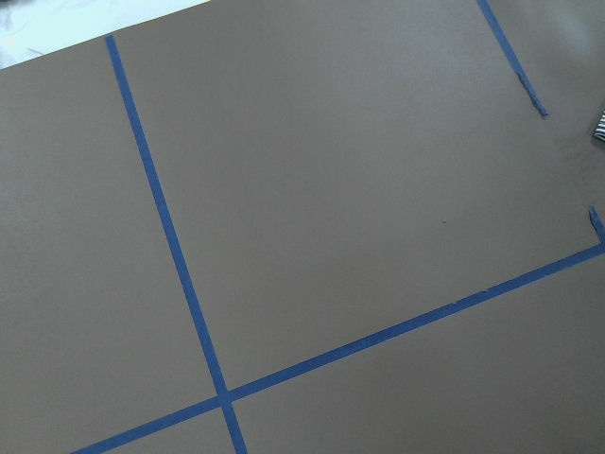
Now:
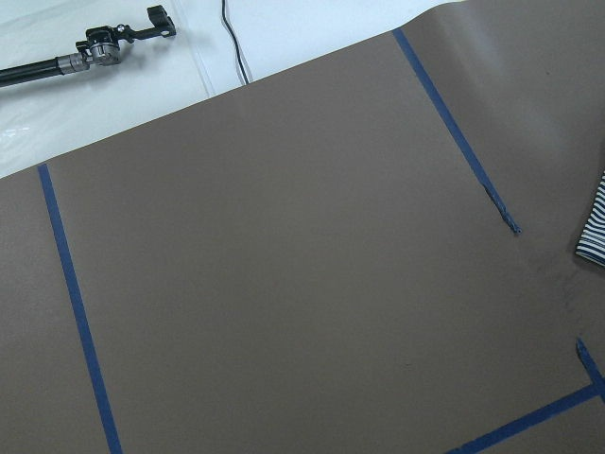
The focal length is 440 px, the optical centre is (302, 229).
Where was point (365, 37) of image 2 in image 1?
out of view
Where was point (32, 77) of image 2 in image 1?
out of view
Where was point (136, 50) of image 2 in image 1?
out of view
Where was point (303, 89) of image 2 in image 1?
out of view
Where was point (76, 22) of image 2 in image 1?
out of view
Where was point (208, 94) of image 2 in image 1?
out of view
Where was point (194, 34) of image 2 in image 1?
out of view
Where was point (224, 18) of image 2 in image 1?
out of view
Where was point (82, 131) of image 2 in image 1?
out of view
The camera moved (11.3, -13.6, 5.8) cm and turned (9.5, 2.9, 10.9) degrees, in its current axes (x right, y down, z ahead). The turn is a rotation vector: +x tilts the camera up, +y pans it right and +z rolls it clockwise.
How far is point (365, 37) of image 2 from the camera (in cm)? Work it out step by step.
In image 1: out of view, so can't triangulate
Estimated depth ~ 59.6 cm
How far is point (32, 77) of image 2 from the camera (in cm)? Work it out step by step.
In image 1: out of view, so can't triangulate
Estimated depth ~ 57.2 cm
